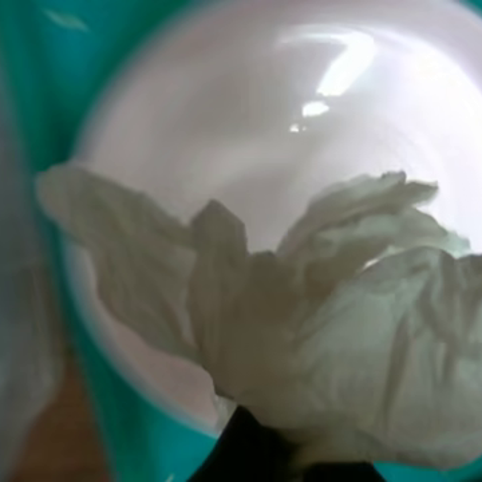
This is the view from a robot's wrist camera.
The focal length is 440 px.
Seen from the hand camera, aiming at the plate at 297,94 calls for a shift up.
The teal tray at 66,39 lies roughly 13.8 cm from the fingertips.
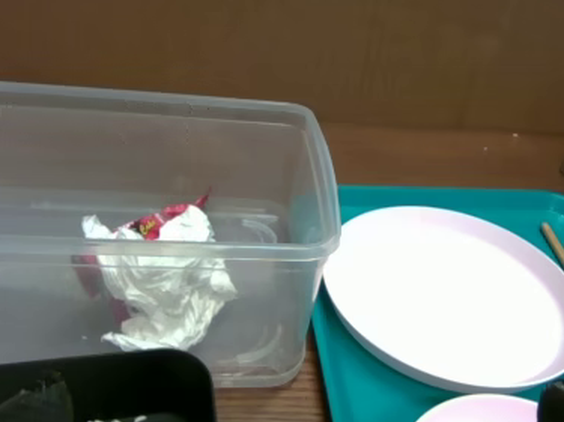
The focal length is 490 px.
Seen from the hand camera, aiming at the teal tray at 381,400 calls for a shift down.
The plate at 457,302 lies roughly 28.3 cm from the fingertips.
